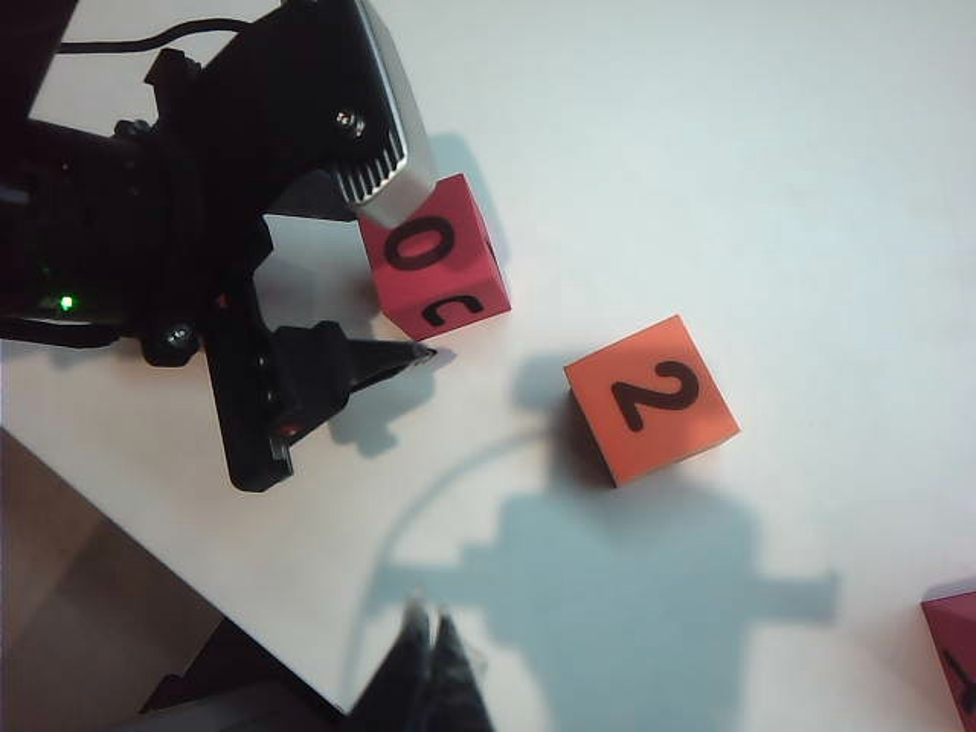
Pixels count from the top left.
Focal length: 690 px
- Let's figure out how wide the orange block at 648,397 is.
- 50 mm
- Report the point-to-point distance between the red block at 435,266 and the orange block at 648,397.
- 105 mm
